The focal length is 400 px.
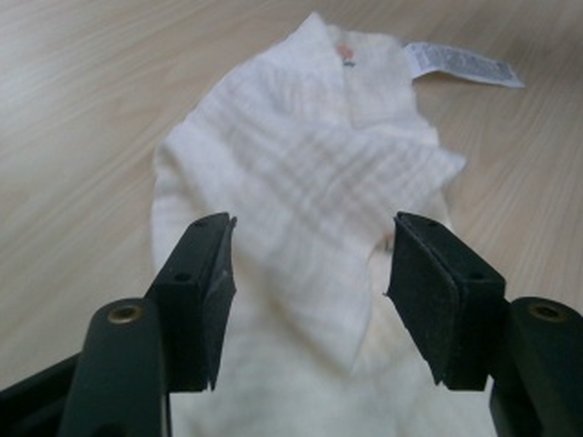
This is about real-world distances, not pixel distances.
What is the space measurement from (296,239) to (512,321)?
119 mm

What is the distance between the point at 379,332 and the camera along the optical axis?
6.70 inches

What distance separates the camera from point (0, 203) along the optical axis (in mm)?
172

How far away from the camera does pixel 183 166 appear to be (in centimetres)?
19.4

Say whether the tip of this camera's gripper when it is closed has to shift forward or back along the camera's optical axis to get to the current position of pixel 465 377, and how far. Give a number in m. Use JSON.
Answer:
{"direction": "back", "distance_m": 0.041}

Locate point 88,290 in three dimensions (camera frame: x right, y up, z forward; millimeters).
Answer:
(-83, -29, 158)

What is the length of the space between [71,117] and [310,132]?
12.7 centimetres

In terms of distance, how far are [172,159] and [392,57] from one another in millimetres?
180

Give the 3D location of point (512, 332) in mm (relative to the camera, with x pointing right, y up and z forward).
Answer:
(36, -19, 66)

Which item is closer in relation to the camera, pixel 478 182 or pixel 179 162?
pixel 179 162

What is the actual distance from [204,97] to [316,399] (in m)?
0.166

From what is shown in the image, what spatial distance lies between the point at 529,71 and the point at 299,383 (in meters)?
0.290

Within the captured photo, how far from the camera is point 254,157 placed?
0.199m

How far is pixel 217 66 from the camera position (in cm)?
24.8

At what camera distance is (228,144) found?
0.667ft

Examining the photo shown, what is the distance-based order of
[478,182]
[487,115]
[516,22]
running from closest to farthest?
1. [478,182]
2. [487,115]
3. [516,22]

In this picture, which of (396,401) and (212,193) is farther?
(212,193)

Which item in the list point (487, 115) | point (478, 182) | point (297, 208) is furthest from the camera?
point (487, 115)

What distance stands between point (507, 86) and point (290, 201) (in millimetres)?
204

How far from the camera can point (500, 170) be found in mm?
238

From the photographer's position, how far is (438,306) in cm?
7.6

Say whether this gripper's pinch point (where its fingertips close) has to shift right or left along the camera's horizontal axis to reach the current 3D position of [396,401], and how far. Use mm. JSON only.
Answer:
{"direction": "right", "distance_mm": 36}

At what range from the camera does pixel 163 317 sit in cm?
7.2

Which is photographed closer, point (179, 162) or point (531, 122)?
point (179, 162)

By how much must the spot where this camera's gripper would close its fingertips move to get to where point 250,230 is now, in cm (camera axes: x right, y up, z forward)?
(-2.4, 0.2, 6.6)

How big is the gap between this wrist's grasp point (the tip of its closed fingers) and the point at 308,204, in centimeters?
7.6

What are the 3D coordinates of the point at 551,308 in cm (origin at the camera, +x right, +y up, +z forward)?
(4.4, -1.5, 6.9)
